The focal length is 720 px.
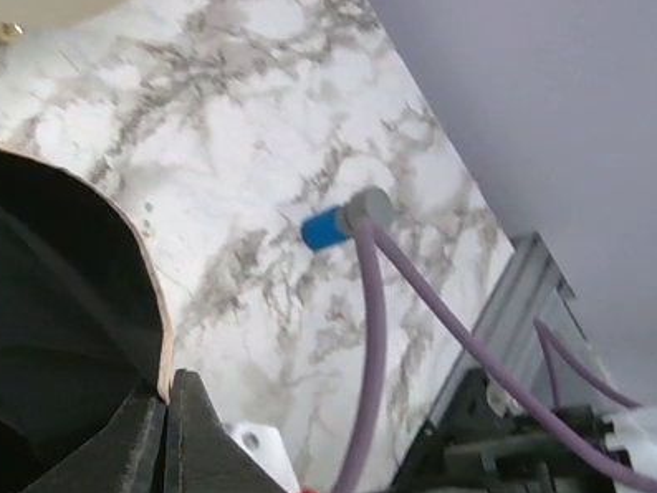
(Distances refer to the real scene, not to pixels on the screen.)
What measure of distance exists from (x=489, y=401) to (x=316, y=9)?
14.78 inches

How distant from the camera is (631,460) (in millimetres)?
334

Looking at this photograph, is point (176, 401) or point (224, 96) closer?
point (176, 401)

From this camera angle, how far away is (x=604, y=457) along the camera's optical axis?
33.2 centimetres

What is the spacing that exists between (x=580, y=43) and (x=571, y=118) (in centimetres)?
7.1

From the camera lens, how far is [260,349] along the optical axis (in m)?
0.482

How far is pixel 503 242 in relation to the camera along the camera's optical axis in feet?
2.562

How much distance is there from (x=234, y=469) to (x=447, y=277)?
1.979ft

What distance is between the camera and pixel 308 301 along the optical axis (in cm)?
53.2

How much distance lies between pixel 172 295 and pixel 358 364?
175 mm

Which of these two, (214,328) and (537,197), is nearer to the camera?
(214,328)

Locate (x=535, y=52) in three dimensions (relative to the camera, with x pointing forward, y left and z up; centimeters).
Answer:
(71.4, -18.6, 17.8)

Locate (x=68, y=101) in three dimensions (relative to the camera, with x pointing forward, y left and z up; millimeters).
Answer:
(421, 158, 88)

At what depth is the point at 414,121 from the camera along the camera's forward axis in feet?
2.351

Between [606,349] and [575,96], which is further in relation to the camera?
[606,349]

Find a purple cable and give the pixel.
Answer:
(373, 325)

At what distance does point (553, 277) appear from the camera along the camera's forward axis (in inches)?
32.40

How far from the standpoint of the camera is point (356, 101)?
2.142 ft
